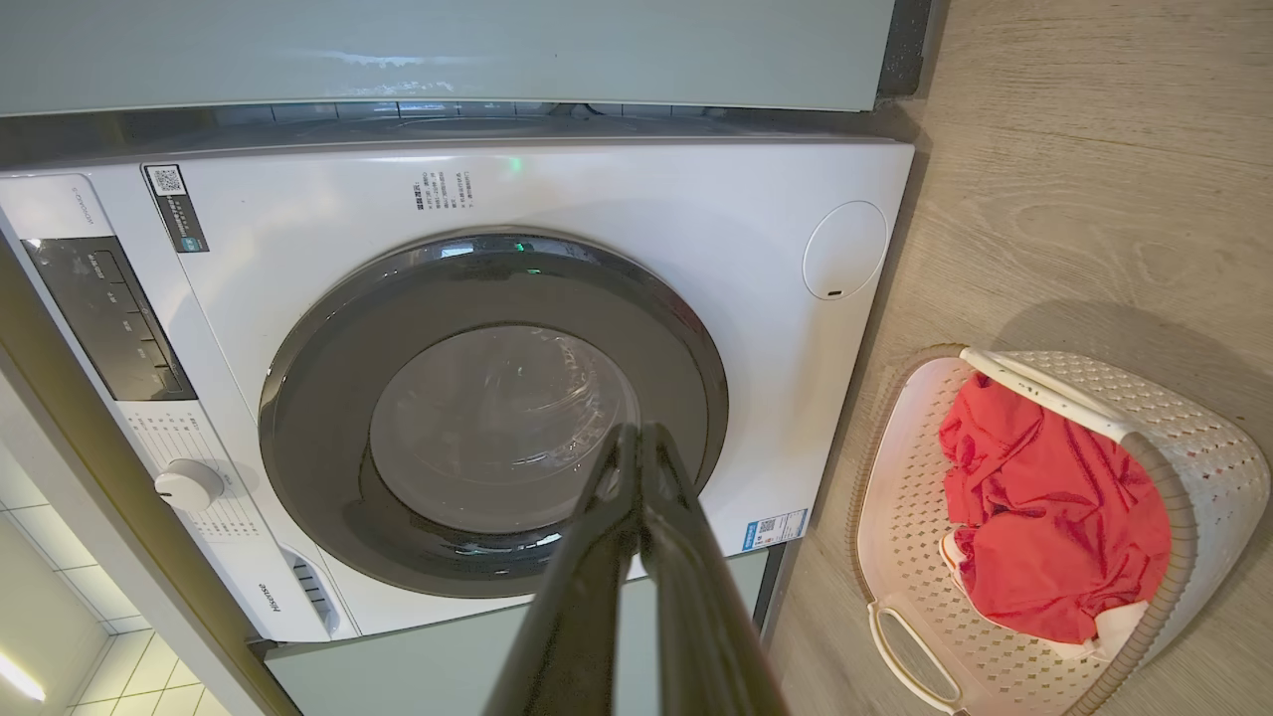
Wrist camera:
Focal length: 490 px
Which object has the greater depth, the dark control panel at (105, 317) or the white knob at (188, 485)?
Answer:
the white knob
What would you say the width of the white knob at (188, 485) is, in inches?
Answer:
roughly 2in
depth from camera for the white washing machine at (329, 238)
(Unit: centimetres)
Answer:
roughly 41cm
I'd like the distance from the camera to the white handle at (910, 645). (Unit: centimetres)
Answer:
roughly 46cm
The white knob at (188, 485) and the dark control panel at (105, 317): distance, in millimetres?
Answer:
roughly 174mm
